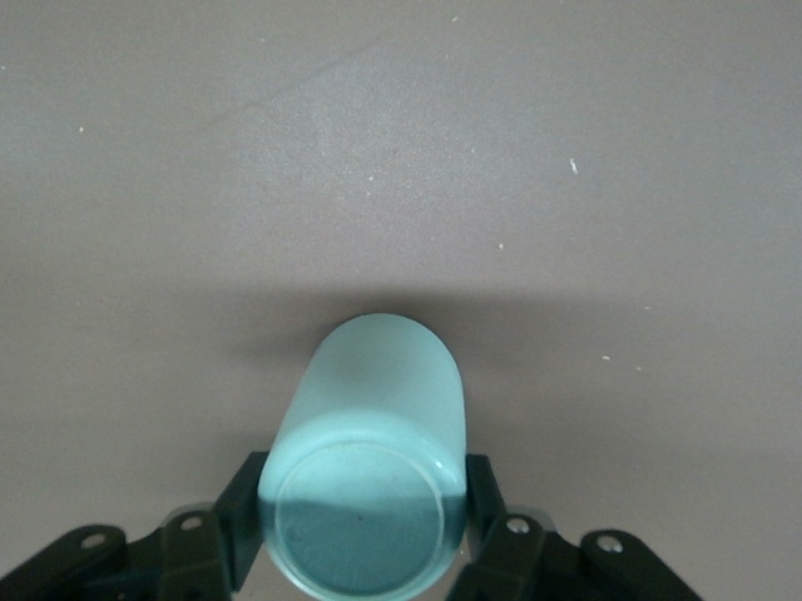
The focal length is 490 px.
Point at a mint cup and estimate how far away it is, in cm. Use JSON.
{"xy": [364, 481], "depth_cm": 12.5}
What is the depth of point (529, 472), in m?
0.210
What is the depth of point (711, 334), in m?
0.200
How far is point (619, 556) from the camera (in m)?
0.101
